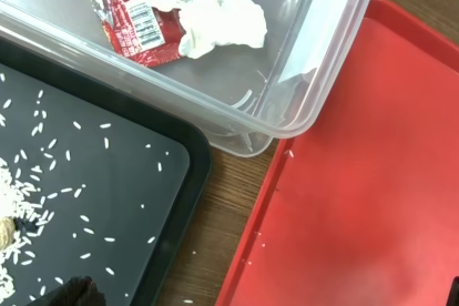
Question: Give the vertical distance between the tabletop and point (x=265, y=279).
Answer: Its height is 0 millimeters.

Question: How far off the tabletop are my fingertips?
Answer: The tips are 183 millimeters up.

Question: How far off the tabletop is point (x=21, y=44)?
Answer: Its height is 18 millimeters.

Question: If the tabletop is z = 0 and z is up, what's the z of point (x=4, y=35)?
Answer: Its height is 15 millimeters.

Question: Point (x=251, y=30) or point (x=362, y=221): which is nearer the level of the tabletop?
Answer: It's point (x=362, y=221).

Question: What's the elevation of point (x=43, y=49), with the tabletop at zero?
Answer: It's 26 millimeters up.

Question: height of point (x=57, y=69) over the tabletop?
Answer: It's 18 millimeters up.

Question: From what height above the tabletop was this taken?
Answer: It's 273 millimeters up.

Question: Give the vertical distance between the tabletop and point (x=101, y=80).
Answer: Its height is 29 millimeters.

